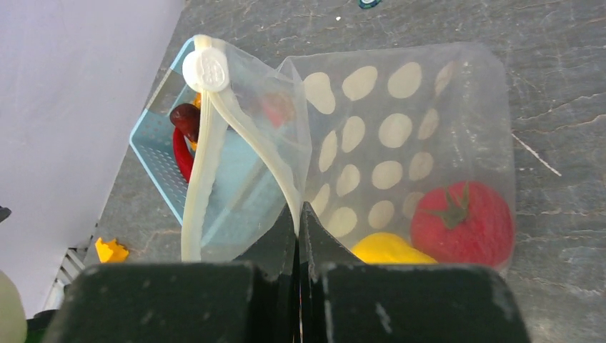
* **depth at the red tomato:** 30 centimetres
* **fingertip-to-red tomato lateral offset:** Right by 16 centimetres
